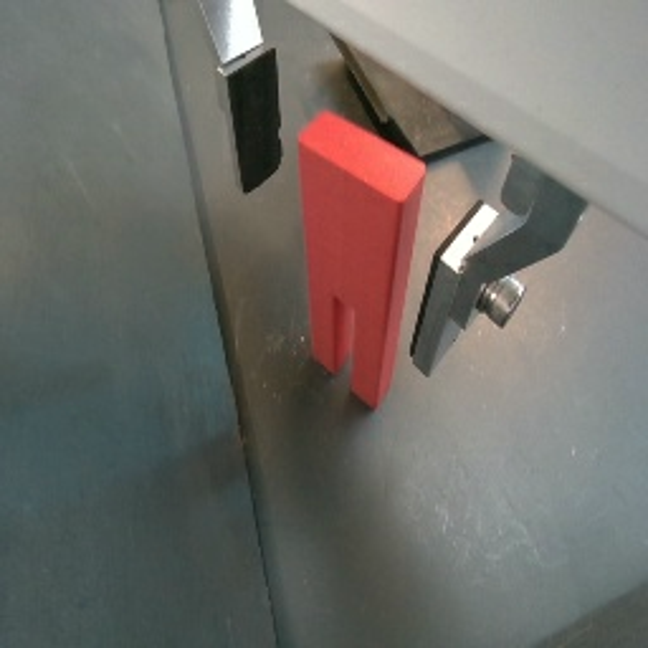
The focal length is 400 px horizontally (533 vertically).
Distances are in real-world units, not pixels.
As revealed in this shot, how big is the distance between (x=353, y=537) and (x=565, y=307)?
149 millimetres

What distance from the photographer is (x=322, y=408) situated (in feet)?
0.641

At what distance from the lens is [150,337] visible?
17.2 cm

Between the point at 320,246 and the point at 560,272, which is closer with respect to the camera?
the point at 320,246

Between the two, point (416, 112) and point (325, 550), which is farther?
point (416, 112)

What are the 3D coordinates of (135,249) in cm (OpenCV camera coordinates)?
(-8.9, -2.7, 19.2)

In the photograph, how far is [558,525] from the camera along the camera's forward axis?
166 mm

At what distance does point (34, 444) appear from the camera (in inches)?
4.81

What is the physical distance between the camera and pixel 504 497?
172mm

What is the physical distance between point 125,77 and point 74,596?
0.252 meters

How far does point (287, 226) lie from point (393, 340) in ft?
0.367

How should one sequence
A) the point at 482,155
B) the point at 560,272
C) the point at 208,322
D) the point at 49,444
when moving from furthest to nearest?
the point at 482,155, the point at 560,272, the point at 208,322, the point at 49,444

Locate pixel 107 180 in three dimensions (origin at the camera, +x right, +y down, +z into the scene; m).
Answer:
(-0.108, -0.056, 0.203)

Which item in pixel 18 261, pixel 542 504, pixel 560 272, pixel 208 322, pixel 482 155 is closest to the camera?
pixel 18 261

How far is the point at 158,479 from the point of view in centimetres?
14.3

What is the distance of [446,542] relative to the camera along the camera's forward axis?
0.543 ft

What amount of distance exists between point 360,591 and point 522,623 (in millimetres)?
63

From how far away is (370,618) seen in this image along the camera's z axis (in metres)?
0.155

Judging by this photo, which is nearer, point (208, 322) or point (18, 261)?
point (18, 261)

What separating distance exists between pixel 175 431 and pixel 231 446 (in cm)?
2.6

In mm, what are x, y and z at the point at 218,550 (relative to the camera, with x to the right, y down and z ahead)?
(-36, 63, 146)

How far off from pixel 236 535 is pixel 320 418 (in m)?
0.058

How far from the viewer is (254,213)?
10.14 inches
